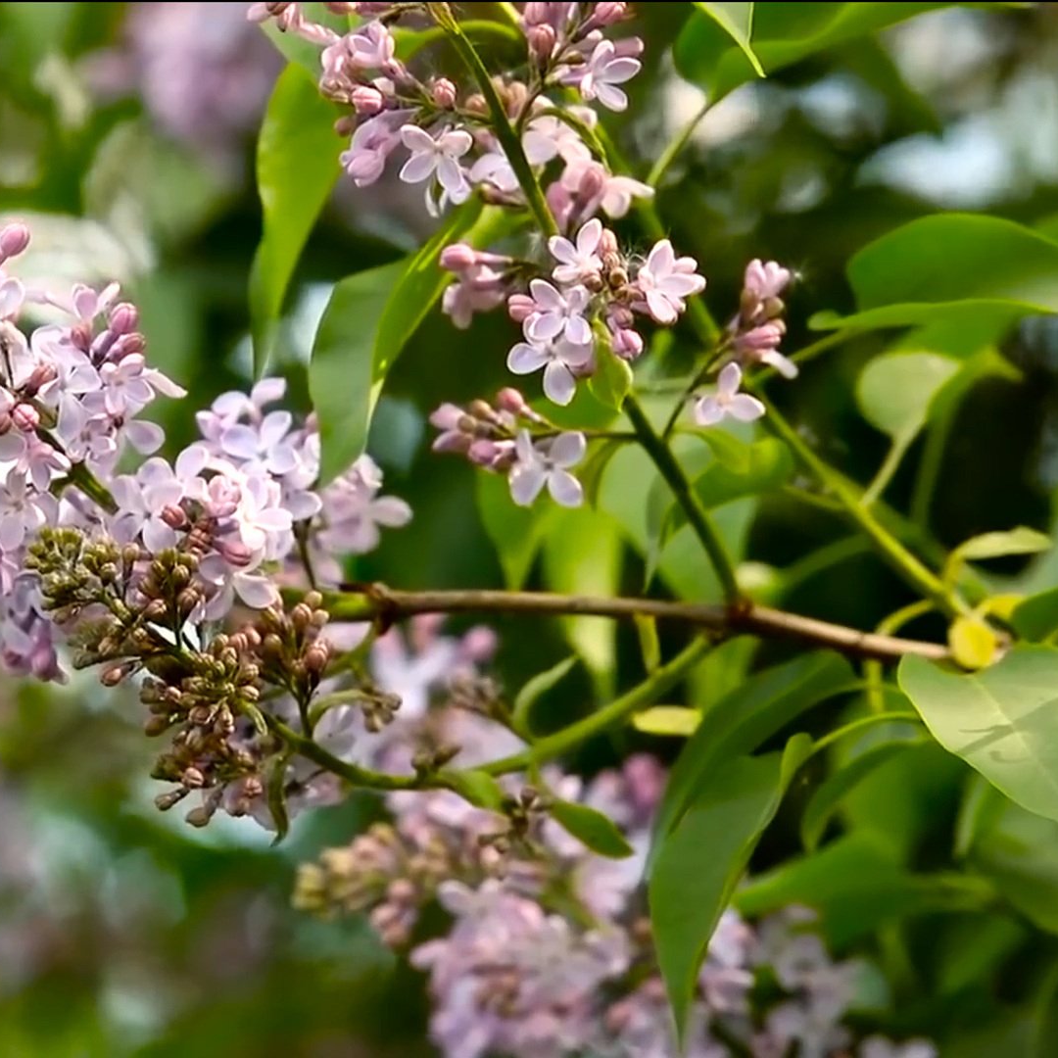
Out of the point at 426,132 and the point at 1004,860, which is closer in?
The point at 426,132
How far does the point at 910,260 lie from the point of view of this shot?
49.2 cm
distance from camera to the green stem at 606,712?
47.7 cm
Where along the depth axis is the green leaf at 290,194, counting from the camera?
50.0 cm
From this vantage point, how far off is the point at 236,595?
43.7 cm
How far would I have to move to get from the green stem at 606,712 to the green leaf at 290,194 in a straight line?
11.7 cm
